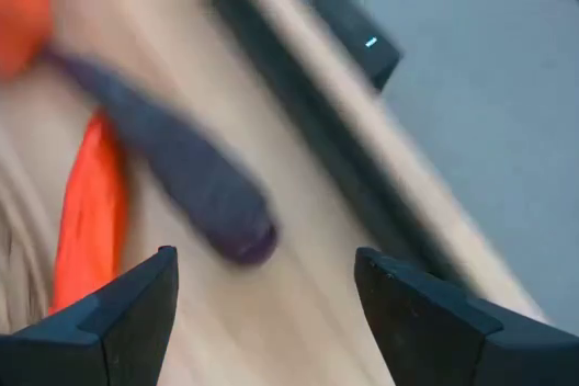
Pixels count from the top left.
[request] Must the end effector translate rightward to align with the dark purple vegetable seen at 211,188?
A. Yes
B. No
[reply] B.
